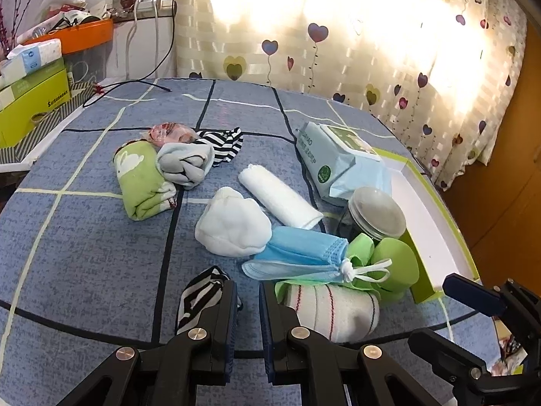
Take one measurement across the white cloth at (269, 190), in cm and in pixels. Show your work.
Real size: about 10.4 cm
Edge pixels: (244, 169), (312, 227)
Size in pixels = sqrt((312 - 244)^2 + (227 - 169)^2) = 89 px
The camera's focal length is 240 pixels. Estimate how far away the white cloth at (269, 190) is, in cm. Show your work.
Depth = focal length * real size / size in pixels = 240 * 10.4 / 89 = 28.0 cm
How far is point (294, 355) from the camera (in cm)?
7.2
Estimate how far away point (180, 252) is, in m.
0.213
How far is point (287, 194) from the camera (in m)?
0.257
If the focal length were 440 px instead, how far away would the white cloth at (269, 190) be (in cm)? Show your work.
Depth = focal length * real size / size in pixels = 440 * 10.4 / 89 = 51.4 cm
